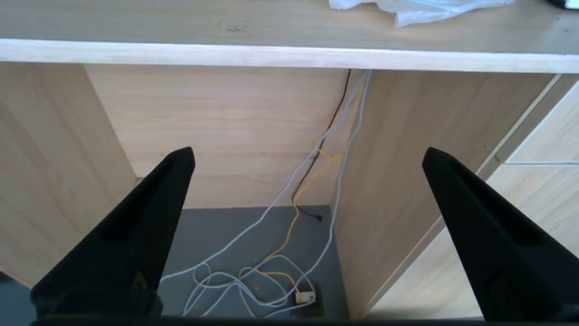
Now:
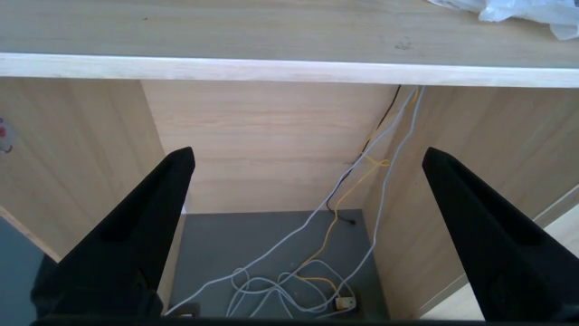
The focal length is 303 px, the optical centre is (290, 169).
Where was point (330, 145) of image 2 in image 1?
[288, 139]
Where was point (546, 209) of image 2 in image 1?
hidden
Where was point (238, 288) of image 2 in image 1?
[198, 282]
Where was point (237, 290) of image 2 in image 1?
[197, 284]
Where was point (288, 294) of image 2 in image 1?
[247, 289]
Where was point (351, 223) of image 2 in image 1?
[317, 218]
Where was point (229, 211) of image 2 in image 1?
[195, 207]
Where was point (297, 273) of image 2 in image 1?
[258, 268]
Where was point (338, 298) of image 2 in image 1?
[297, 292]
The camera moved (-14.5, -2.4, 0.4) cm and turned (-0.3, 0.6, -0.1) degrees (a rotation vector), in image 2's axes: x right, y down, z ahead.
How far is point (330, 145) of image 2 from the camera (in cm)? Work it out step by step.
Same point in image 1: (288, 139)
Lens distortion: small
Without the rotation = (288, 139) rotated by (0.3, -0.6, 0.1) degrees = (285, 137)
Parallax in x = 285 - 330 = -45 px
Pixels from centre = 285 - 290 = -5 px
Depth = (focal length * move right - pixels from centre * move ahead) / parallax = (303 * (-14.5) - (-5) * 0.4) / (-45) = (-4393.5 - (-2)) / (-45) = -4391.5 / (-45) = 97.6 cm
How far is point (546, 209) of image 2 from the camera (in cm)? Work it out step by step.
Same point in image 1: hidden, so can't triangulate
Depth: about 47.6 cm
